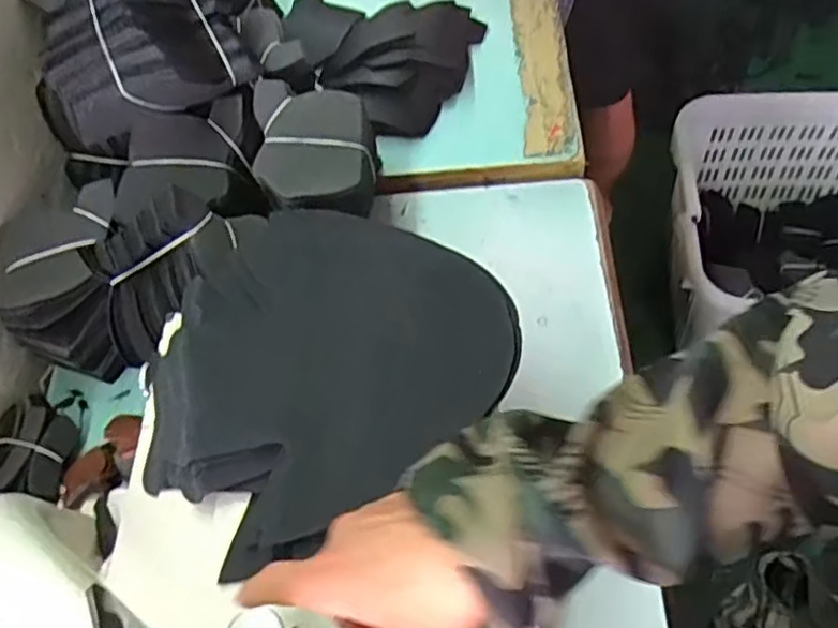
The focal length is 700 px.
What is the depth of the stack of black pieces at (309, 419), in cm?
47.4
